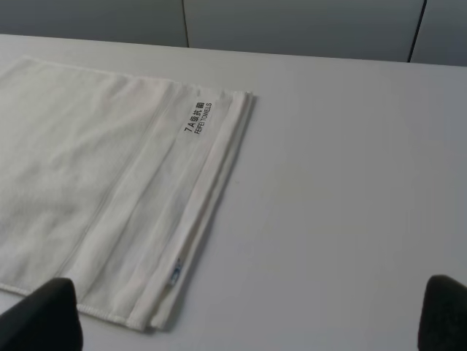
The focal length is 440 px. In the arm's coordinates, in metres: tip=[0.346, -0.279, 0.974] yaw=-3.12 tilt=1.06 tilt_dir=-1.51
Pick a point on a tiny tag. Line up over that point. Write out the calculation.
Tiny tag: pixel (174, 275)
Spot straight below the gripper: below the picture
Gap right in the picture ≈ -0.078 m
Gap up in the picture ≈ 0.135 m
Picture right, in the arm's axes = (cos(yaw), sin(yaw)) = (cos(-3.12), sin(-3.12)) = (-1.000, -0.022)
Picture up, in the arm's axes = (-sin(yaw), cos(yaw)) = (0.022, -1.000)
Move = gap right × picture right + gap up × picture up = -0.078 × (-1.000, -0.022) + 0.135 × (0.022, -1.000) = (0.081, -0.133) m
Target = tip + move = (0.346, -0.279) + (0.081, -0.133) = (0.427, -0.412) m
Length of the move = √(0.081² + (-0.133)²) = 0.156 m
Already lined up (within 0.02 m)? 0.156 ≥ 0.02, so no
